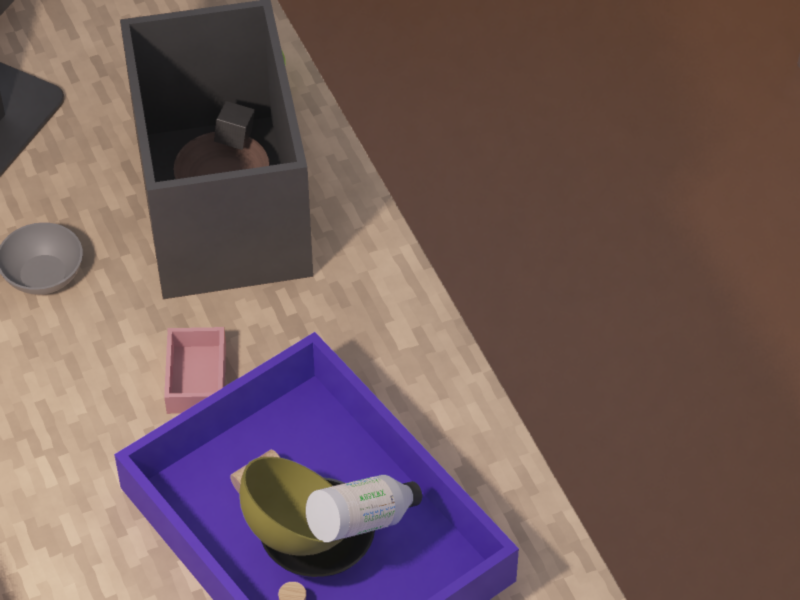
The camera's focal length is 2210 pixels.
> How far does the camera sit from the bowl at (281,504), in metres? Round it. Return JSON.
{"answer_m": 2.7}
> Measure how far the tray at (193,366) and the cube at (234,125) are from each other. In metres, please. Round it. Return JSON.
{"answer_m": 0.4}
> Distance of the tray at (193,366) from the lens, in metres? Round it. Return JSON.
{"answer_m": 2.8}
> How far does the camera sit from the point at (574,486), in metres? Round it. Return JSON.
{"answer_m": 3.6}
> Estimate how far the bowl at (281,504) lies from the point at (196,266) in the physical scene. In metres, please. Round it. Return JSON.
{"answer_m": 0.4}
